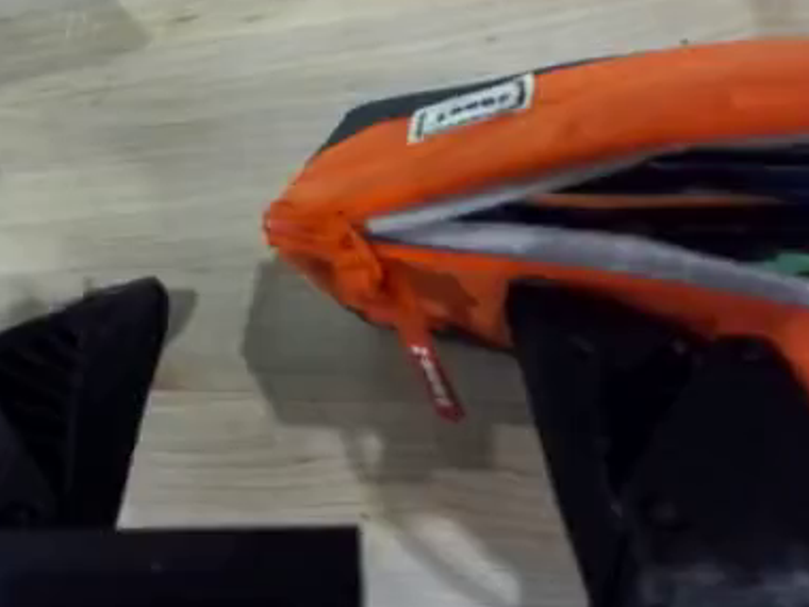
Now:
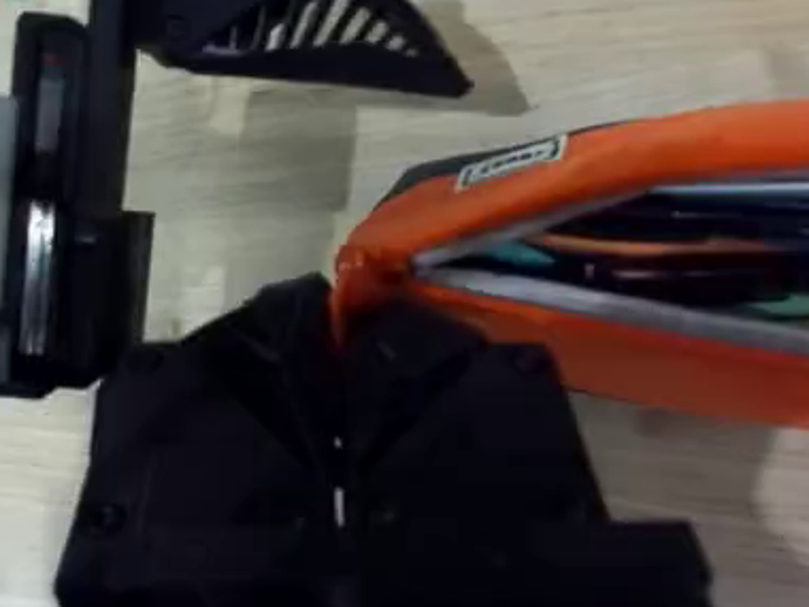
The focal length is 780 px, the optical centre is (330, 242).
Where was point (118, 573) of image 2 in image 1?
on the gripper
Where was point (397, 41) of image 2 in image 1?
moved
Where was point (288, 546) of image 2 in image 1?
on the gripper
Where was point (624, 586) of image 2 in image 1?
on the gripper
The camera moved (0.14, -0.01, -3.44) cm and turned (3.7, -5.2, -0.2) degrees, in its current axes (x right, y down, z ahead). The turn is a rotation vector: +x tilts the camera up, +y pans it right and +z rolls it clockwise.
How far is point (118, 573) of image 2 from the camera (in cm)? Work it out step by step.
Match in image 1: it moves with the camera, so can't triangulate
Depth by eye: about 11.1 cm
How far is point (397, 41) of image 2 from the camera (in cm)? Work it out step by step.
Match in image 1: it moved, so can't triangulate
Depth by eye: about 23.3 cm
